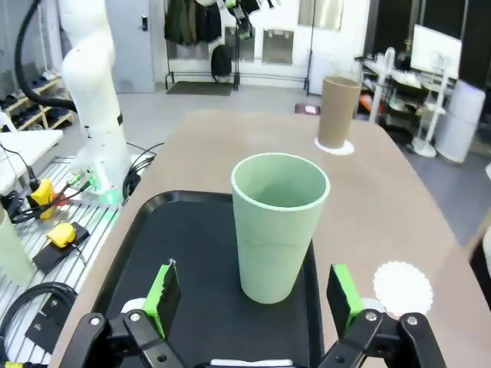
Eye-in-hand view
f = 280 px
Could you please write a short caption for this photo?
A robot gripper faces a tabletop with cups, a dark tray and white coasters in a workshop-like room.
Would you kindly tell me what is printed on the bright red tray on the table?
The tray on the table is actually black, not bright red.
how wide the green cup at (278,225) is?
75 mm
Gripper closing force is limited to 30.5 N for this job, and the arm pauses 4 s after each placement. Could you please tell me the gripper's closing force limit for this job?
30.5 N
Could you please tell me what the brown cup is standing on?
A white coaster
